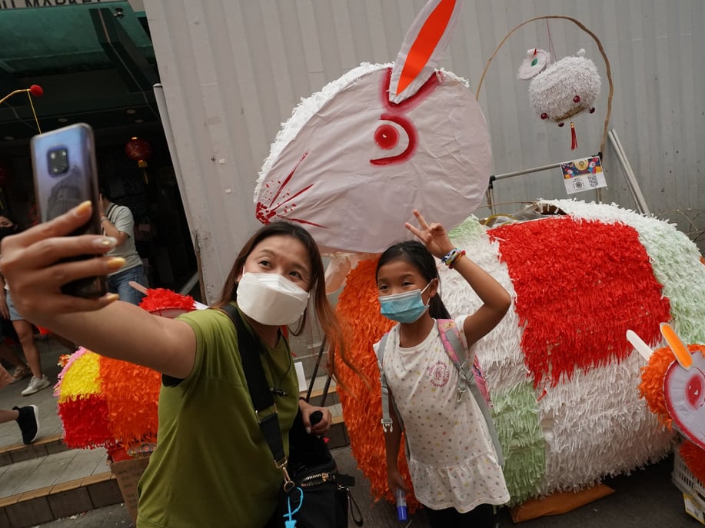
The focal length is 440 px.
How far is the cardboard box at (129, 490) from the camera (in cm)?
193.4
